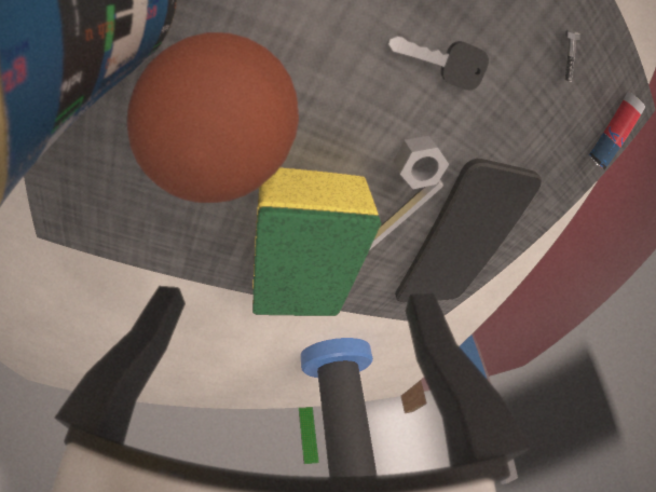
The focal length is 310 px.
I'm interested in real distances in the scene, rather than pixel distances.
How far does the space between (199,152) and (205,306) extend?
214 millimetres

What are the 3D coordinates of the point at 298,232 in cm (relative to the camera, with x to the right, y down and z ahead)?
(-1.4, -0.7, 14.9)

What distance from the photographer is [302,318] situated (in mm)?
298

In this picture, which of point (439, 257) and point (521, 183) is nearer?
point (521, 183)

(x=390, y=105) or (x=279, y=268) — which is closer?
(x=390, y=105)

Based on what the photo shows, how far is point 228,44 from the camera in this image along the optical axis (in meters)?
0.08

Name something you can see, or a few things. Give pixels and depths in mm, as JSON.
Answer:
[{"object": "bolt", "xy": [571, 53], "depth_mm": 114}, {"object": "ball", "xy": [213, 118], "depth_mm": 77}, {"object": "can", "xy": [53, 66], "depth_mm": 35}, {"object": "nut", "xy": [425, 171], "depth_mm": 172}, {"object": "phone", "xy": [469, 228], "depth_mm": 213}, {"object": "sponge", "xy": [310, 242], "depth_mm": 155}]

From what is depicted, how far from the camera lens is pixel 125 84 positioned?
4.45 inches

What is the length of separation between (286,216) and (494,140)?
0.448ft

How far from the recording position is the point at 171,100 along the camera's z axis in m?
0.07

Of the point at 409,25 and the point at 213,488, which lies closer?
the point at 213,488

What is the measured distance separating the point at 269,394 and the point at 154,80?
1.753 ft

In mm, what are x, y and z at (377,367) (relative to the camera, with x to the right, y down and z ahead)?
(76, 187, 447)

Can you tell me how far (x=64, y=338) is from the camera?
0.30m

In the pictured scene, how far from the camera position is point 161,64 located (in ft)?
0.24

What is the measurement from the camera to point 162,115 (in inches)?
2.93

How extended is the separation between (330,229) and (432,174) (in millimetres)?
70

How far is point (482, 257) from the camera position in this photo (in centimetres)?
24.4
